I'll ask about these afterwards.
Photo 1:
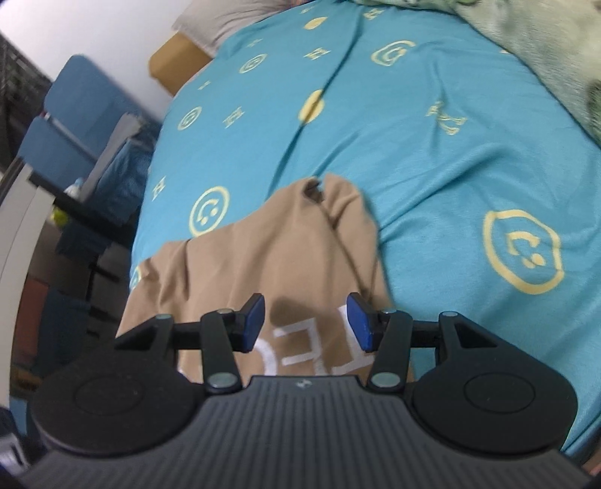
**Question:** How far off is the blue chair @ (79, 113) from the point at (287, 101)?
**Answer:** 48.6 in

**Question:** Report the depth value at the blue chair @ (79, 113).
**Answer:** 36.1 in

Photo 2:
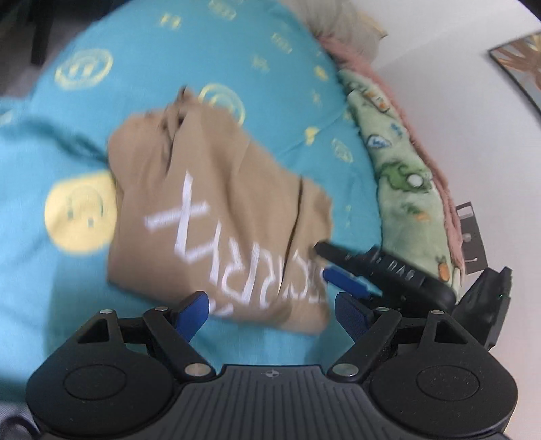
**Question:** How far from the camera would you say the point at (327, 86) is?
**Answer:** 26.3 in

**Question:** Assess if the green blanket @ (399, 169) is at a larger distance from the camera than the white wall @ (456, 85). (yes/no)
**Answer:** no

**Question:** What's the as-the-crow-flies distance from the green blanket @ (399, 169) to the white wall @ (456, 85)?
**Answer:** 29.4 in

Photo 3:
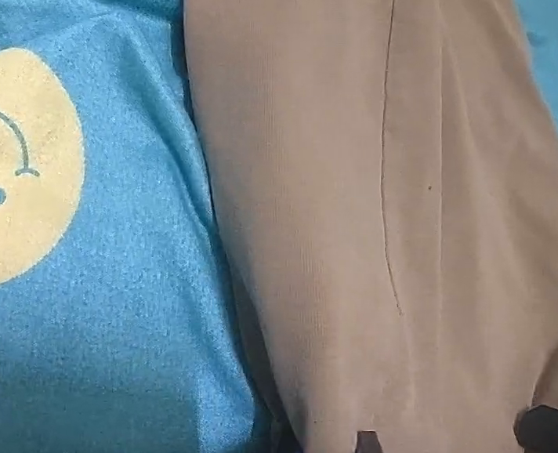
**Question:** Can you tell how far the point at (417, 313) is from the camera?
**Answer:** 7.5 in

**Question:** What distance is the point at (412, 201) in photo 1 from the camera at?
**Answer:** 8.1 in

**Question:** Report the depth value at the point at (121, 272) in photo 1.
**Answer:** 49.9 in

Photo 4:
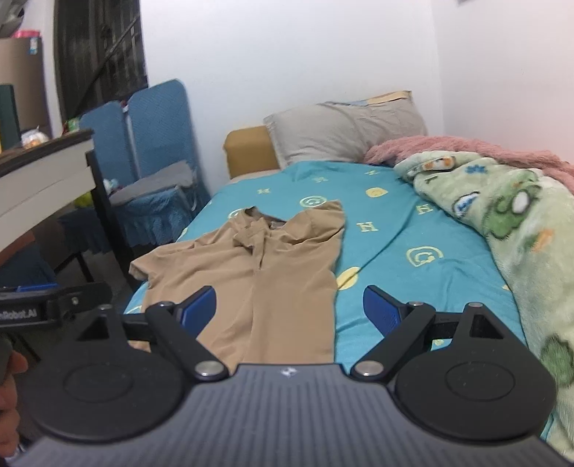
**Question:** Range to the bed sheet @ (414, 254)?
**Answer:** 19.8 in

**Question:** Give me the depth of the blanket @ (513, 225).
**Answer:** 14.7 in

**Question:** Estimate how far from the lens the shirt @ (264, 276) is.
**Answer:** 17.8 in

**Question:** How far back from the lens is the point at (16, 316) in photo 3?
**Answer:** 5.7 in

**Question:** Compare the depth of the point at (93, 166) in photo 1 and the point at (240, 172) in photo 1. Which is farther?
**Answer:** the point at (93, 166) in photo 1

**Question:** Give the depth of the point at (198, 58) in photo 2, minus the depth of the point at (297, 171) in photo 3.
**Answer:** 5.2 in

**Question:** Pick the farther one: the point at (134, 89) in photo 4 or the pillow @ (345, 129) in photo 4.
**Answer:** the point at (134, 89) in photo 4

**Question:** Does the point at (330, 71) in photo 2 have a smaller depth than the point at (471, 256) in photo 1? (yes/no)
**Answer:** no

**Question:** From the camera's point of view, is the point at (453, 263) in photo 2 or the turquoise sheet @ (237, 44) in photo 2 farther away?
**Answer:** the point at (453, 263) in photo 2

